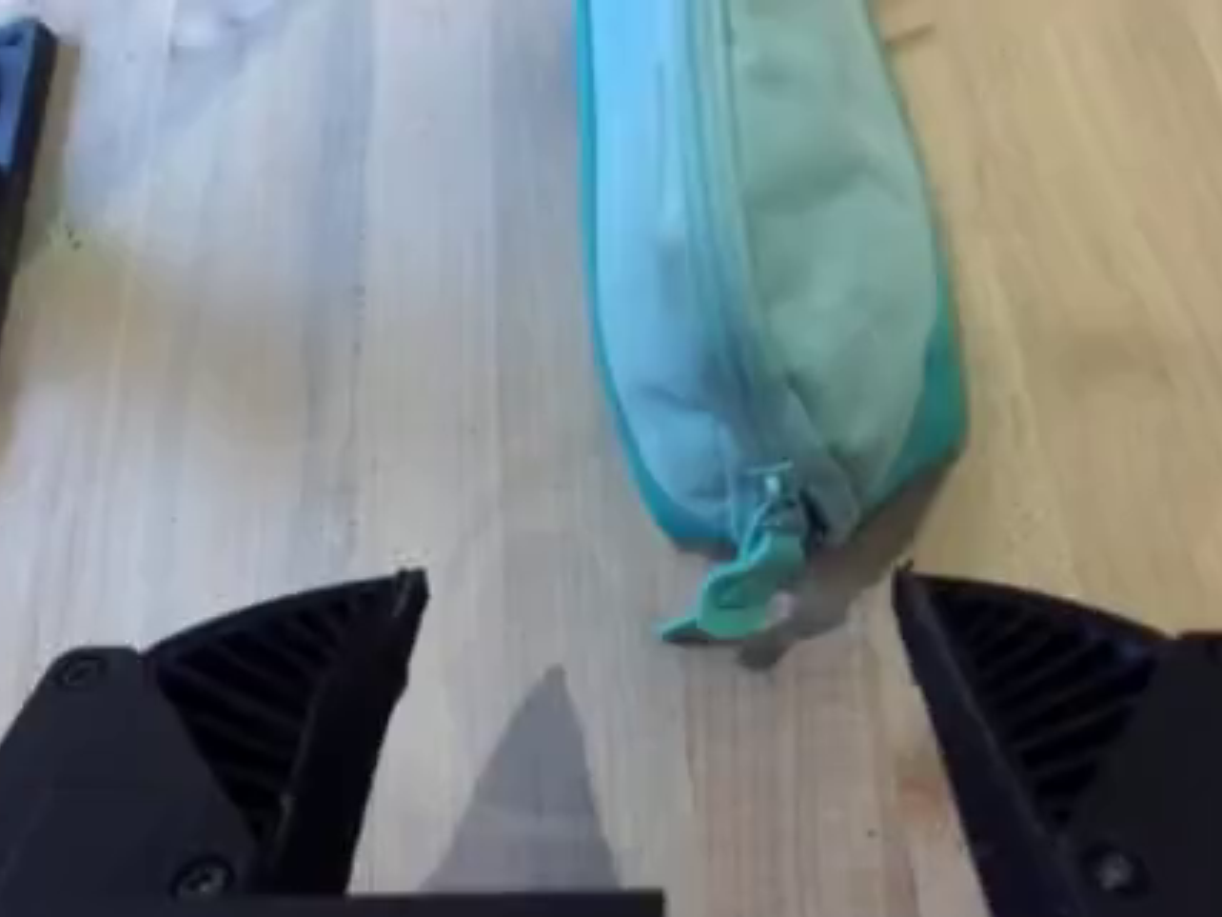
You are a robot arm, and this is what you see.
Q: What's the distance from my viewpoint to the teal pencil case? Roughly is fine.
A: Measured from the camera, the teal pencil case is 19 centimetres away.
